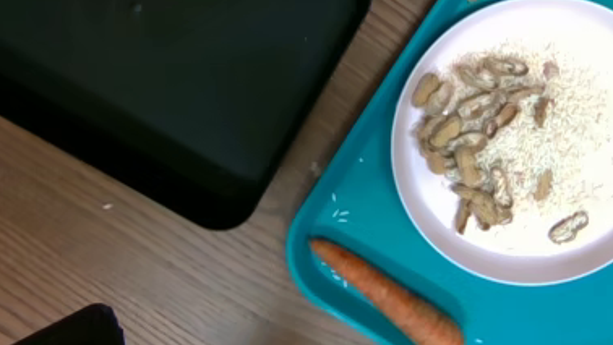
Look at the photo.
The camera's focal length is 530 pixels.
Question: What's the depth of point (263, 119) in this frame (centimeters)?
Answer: 35.5 centimeters.

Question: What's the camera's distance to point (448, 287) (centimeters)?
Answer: 36.5 centimeters.

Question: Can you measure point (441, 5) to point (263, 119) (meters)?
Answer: 0.136 meters.

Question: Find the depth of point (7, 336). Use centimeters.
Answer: 41.7 centimeters.

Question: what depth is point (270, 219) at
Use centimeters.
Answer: 37.2 centimeters.

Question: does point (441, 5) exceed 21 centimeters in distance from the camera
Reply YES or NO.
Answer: YES.

